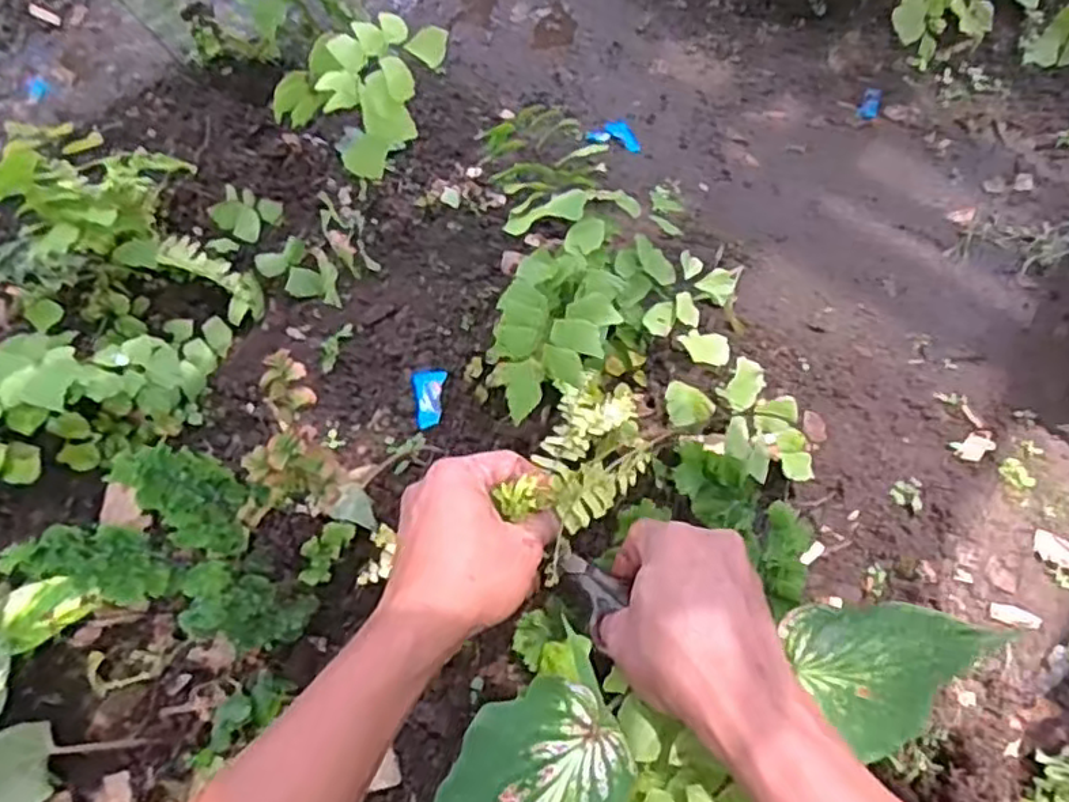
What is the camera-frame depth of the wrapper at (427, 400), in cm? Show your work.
Edge pixels: (429, 369), (429, 429)
Actual size across the line of sight ≈ 4.6 cm
Apparent size = 429 - 369 = 60 px
Focal length ≈ 790 px
Distance from the camera = focal length × actual size / apparent size = 790 × 4.6 / 60 = 60.6 cm
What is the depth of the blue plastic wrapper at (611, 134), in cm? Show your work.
Edge pixels: (585, 134), (641, 148)
Actual size across the line of sight ≈ 6.4 cm
Apparent size = √((641 - 585)² + (148 - 134)²) = 58 px
Distance from the camera = focal length × actual size / apparent size = 790 × 6.4 / 58 = 87.2 cm
